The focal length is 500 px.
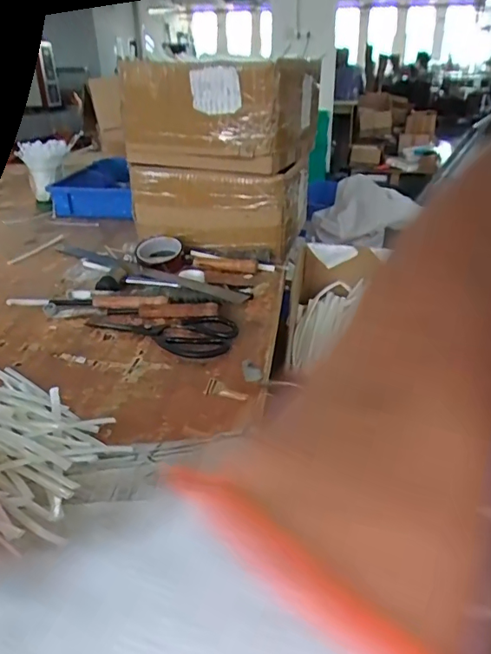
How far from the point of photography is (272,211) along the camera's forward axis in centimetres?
102.3

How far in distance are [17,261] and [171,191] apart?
36.6 cm

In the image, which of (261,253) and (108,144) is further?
(108,144)

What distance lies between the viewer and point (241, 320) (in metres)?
0.795

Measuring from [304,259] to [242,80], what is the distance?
0.364 meters

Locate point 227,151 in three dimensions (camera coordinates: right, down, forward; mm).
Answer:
(-36, -356, 1004)

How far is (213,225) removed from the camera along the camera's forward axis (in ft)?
3.530

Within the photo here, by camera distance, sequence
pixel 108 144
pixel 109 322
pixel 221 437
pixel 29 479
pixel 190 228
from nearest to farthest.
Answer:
1. pixel 29 479
2. pixel 221 437
3. pixel 109 322
4. pixel 190 228
5. pixel 108 144

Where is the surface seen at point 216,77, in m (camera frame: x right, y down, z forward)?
(-0.054, -0.462, 0.919)

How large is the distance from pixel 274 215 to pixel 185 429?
60.2 centimetres

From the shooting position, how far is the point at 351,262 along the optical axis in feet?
3.478

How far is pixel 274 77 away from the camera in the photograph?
2.956 feet

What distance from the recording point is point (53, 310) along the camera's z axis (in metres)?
0.820

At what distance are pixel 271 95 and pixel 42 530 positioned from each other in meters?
0.808

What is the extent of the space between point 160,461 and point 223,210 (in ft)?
2.225

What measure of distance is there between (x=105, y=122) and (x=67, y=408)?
1.566m

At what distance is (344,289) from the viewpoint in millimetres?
1101

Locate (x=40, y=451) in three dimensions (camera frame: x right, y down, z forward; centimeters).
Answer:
(-20.2, 12.2, 48.7)

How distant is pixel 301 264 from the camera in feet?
3.413

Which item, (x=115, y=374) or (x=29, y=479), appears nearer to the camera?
(x=29, y=479)

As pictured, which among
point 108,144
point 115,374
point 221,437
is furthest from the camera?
point 108,144

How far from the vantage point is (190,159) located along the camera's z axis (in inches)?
41.77

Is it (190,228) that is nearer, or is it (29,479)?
(29,479)
